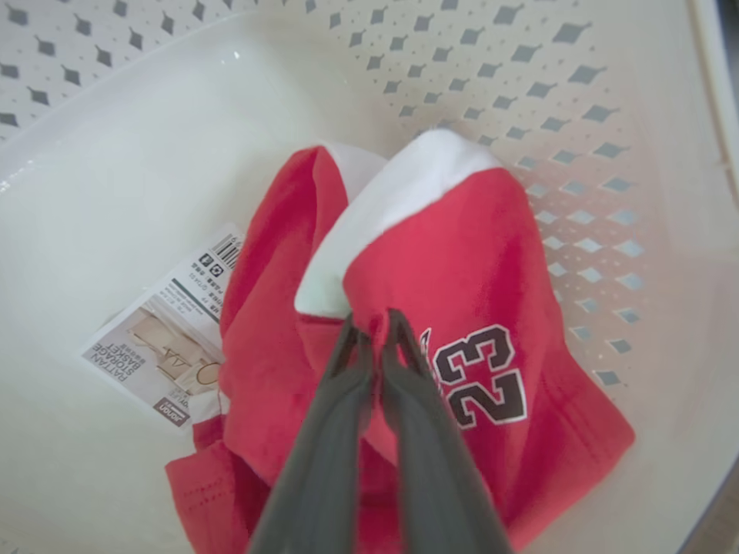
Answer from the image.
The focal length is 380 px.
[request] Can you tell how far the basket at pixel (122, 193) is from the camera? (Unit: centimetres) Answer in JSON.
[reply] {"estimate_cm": 15.7}
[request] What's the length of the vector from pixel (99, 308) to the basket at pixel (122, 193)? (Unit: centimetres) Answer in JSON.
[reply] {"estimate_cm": 5.1}
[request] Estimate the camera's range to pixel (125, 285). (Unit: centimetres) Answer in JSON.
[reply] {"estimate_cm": 16.8}
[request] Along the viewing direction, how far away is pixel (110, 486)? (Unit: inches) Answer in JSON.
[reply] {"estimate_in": 7.0}
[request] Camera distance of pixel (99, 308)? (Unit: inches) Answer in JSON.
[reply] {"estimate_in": 6.5}
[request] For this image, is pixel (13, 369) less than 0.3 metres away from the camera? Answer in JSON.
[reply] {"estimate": true}
